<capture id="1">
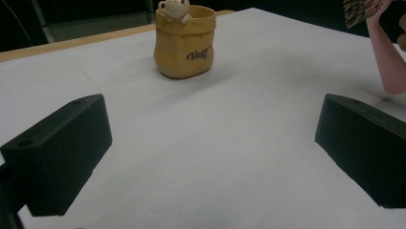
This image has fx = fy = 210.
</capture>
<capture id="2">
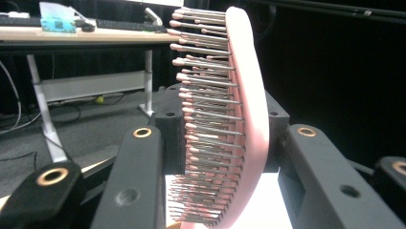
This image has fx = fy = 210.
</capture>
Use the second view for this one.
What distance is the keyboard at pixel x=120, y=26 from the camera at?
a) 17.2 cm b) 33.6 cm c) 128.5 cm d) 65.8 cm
c
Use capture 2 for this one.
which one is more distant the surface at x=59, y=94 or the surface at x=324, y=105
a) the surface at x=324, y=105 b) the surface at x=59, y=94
b
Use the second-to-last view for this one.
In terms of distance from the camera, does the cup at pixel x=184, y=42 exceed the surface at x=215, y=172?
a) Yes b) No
a
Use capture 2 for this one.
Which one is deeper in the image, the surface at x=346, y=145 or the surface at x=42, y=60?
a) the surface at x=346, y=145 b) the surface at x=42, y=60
b
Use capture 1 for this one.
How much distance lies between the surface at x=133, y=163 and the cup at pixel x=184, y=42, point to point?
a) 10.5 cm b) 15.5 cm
b
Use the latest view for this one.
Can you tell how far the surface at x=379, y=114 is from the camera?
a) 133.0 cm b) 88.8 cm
b
